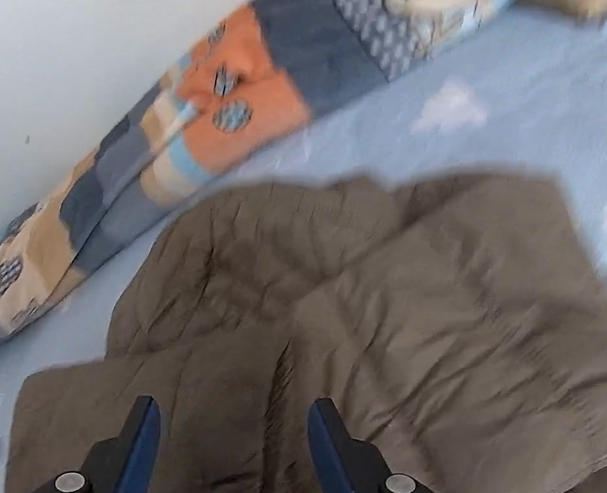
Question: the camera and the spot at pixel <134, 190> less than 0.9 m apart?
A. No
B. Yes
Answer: B.

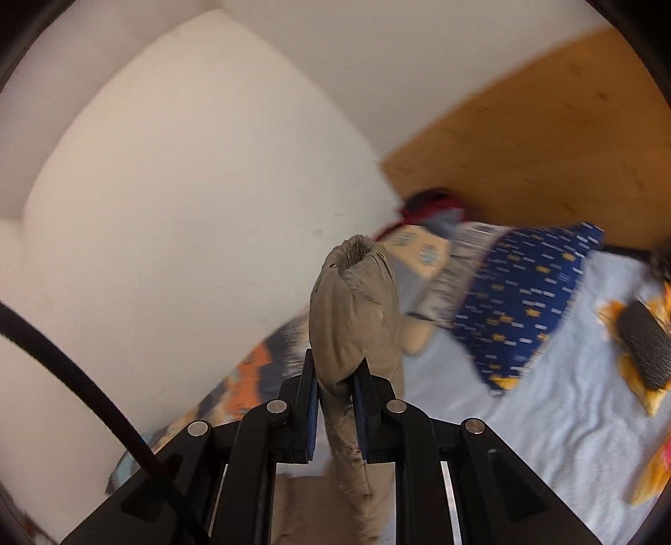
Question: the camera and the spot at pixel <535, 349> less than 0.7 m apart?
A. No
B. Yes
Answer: B.

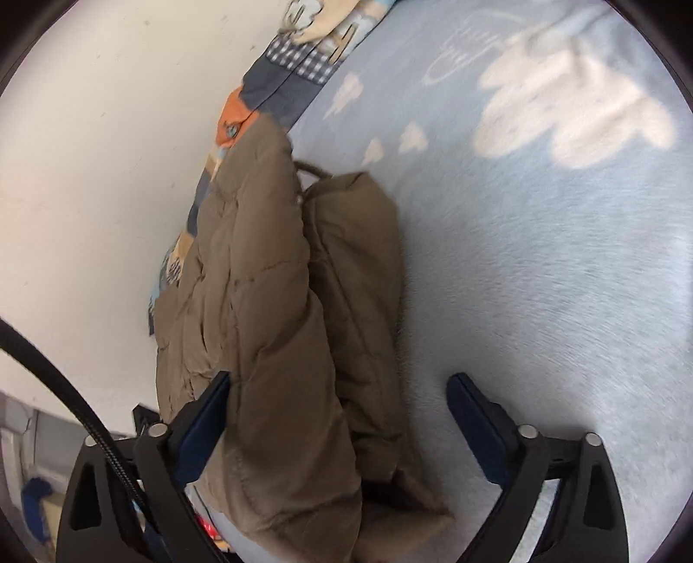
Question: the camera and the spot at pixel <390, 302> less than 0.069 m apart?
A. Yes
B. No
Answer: B.

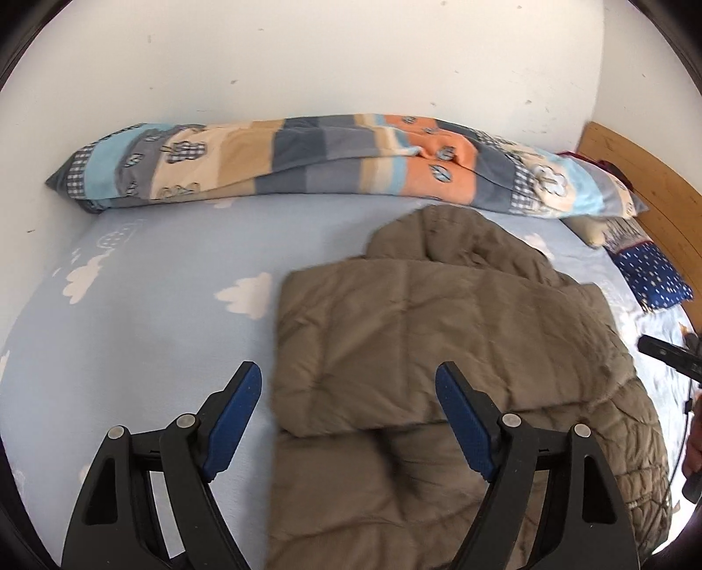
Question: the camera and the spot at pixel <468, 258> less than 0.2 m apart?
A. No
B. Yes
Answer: A.

